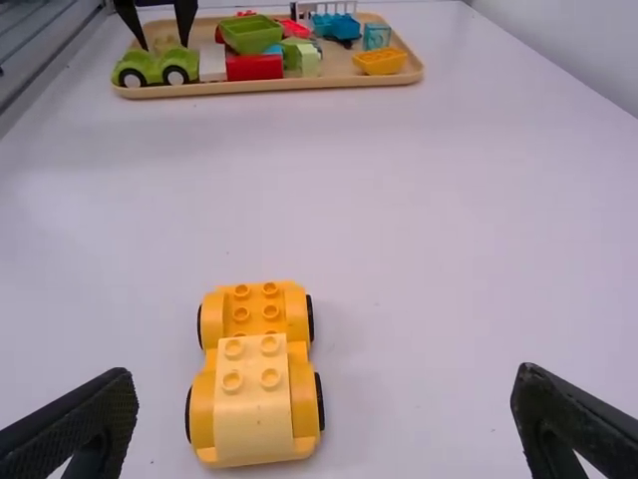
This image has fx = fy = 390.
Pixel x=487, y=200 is 0mm above the work surface.
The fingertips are 108mm off the work surface.
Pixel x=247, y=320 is 21mm above the work surface.
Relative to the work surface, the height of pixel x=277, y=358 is 39mm.
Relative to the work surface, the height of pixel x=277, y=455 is 18mm.
